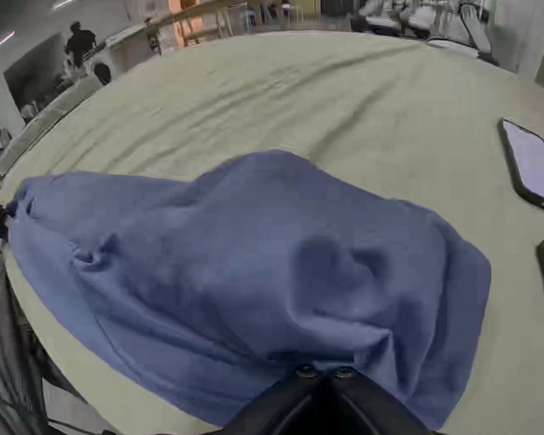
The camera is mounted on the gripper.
Order point (208, 136) and point (302, 87) by distance to the camera: which is closest?
[a] point (208, 136)
[b] point (302, 87)
a

Quick one: depth of point (514, 228)?
[a] 2.6 inches
[b] 0.8 inches
[c] 4.6 inches
[d] 1.5 inches
c

Check whether the distance from the camera to point (197, 110) is below 9 inches.
[a] Yes
[b] No
b

How far does the camera sit from point (409, 116)?
[a] 8.8 inches
[b] 6.0 inches
a

